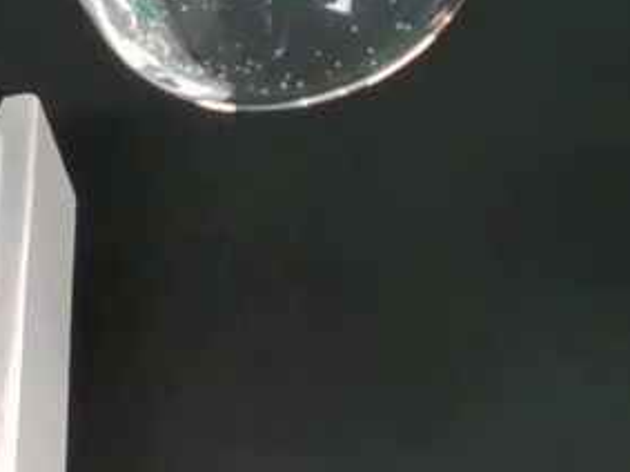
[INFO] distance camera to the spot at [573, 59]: 48 centimetres
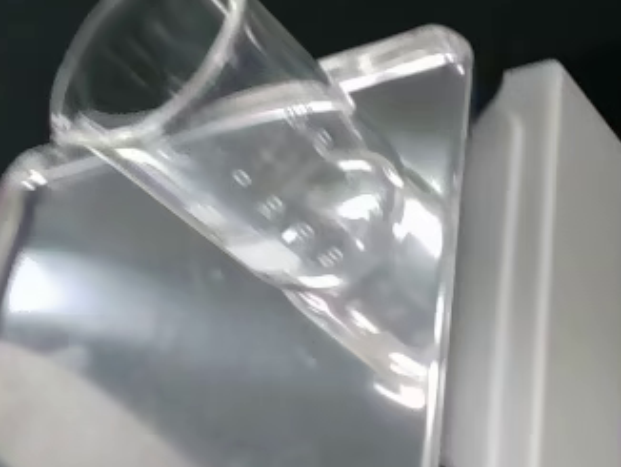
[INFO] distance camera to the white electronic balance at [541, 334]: 28 centimetres
